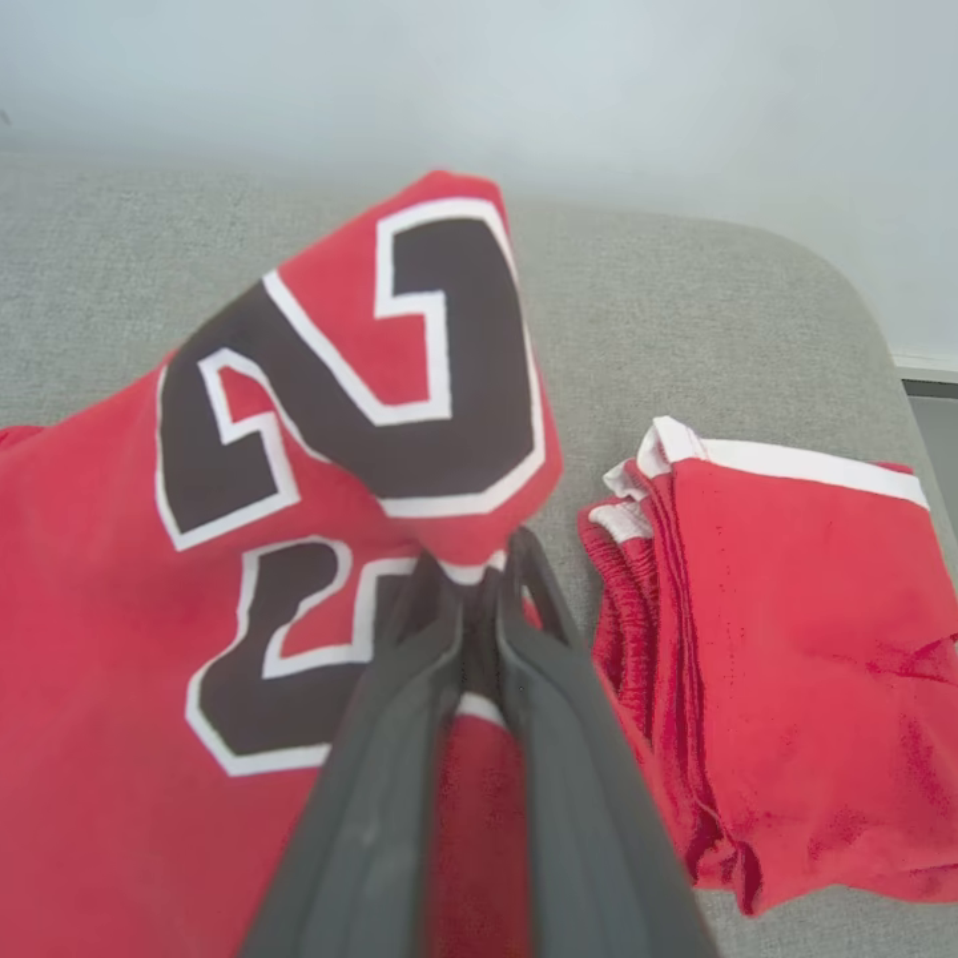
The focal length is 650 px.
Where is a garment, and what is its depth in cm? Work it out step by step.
Position in the image: (777, 620)
Endpoints: (715, 440), (859, 886)
Apparent span = √((859 − 715)² + (886 − 440)²) = 469 px
Real span ≈ 15.5 cm
Distance = focal length × real span / apparent span = 650 × 15.5 / 469 = 21.5 cm
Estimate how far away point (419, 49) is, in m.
0.380
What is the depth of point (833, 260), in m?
0.548
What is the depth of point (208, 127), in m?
0.413
